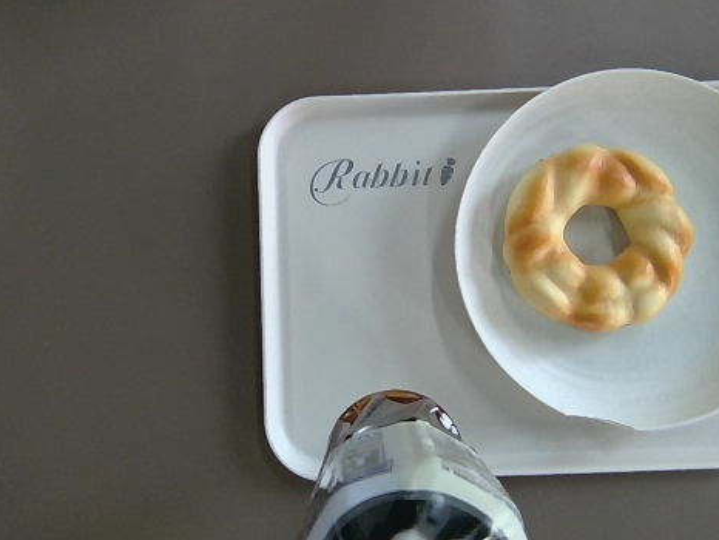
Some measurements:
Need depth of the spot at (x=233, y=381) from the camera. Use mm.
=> In this image, the depth of the spot at (x=233, y=381) is roughly 424 millimetres.
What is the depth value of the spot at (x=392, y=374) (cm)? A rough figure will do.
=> From the viewpoint of this photo, the spot at (x=392, y=374) is 42 centimetres away.
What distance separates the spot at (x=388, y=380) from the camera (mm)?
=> The spot at (x=388, y=380) lies at roughly 421 millimetres from the camera.
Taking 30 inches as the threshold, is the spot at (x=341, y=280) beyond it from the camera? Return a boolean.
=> false
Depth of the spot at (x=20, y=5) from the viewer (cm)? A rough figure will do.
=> From the viewpoint of this photo, the spot at (x=20, y=5) is 44 centimetres away.
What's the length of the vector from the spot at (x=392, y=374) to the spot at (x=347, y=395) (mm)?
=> Between the spot at (x=392, y=374) and the spot at (x=347, y=395), the distance is 29 millimetres.
